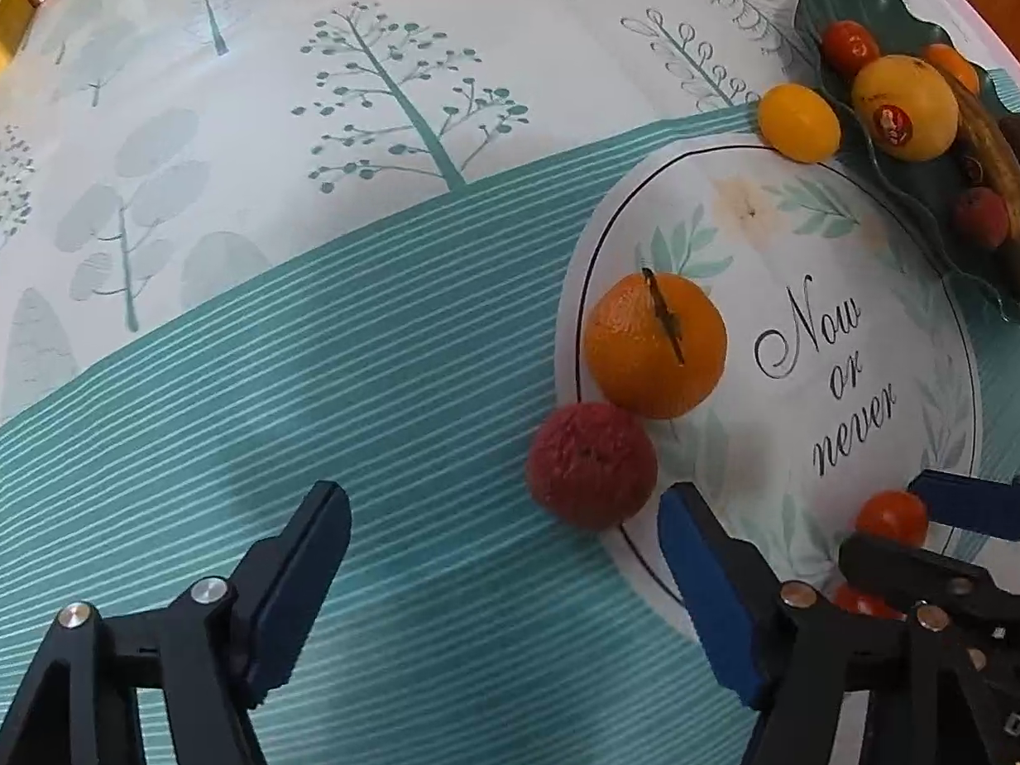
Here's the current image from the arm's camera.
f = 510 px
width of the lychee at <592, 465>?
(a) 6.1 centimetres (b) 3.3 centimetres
b
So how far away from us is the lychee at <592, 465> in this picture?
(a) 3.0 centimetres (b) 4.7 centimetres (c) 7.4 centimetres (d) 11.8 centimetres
d
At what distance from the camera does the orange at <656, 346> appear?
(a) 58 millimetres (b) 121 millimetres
b
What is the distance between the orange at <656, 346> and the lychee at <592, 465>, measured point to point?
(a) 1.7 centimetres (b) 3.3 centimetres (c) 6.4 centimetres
b
